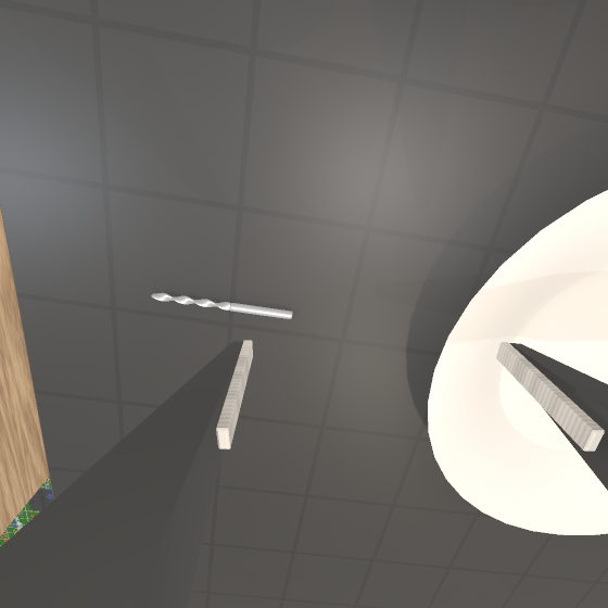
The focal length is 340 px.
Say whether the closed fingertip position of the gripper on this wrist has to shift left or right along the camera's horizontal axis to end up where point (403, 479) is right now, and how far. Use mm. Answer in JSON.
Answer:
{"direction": "right", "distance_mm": 35}

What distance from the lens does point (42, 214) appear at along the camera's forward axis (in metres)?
0.131

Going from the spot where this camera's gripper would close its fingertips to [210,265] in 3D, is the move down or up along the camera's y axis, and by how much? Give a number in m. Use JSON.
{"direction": "up", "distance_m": 0.029}

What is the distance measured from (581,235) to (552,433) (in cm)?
10.6

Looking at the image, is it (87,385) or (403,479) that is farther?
(403,479)

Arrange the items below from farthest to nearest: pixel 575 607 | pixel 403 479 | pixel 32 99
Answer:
pixel 575 607 > pixel 403 479 > pixel 32 99

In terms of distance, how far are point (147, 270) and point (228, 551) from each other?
0.183 m

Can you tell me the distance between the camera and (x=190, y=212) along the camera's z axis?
131 millimetres

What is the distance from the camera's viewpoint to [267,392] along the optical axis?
16.3 cm

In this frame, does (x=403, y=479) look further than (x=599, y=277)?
Yes

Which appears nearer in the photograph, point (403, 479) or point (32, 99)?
point (32, 99)

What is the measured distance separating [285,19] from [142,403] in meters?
0.169

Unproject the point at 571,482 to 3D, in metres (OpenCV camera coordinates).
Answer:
(0.138, 0.092, 0.173)

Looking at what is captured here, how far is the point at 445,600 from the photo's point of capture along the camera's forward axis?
231mm

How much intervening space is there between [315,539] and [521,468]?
12.5 centimetres

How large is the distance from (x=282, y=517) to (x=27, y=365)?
0.697m

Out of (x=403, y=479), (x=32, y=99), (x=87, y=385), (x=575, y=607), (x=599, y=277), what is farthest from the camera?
(x=575, y=607)

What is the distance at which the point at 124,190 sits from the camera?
0.127 metres

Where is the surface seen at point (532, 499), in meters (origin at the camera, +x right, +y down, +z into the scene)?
(0.116, 0.100, 0.171)

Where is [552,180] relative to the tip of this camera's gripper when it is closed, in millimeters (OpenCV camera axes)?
(73, -59, 30)

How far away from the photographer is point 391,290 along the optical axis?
0.143 m

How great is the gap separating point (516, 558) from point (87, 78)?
1.087 feet

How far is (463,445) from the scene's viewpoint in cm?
15.6

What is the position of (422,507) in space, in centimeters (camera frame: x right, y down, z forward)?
(6.9, 11.8, 19.5)

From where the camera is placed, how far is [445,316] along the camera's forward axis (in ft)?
0.486

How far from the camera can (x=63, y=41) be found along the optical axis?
110 millimetres

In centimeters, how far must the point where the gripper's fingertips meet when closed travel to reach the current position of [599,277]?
11.1
